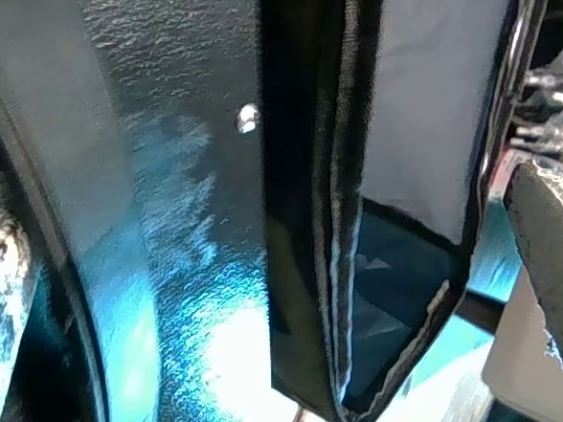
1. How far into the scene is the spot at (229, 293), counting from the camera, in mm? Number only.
470
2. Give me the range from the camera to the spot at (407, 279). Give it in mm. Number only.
423
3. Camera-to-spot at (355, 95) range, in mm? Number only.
194
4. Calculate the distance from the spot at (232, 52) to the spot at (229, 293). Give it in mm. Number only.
183
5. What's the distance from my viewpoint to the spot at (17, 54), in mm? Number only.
219
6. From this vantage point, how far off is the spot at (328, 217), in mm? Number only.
225
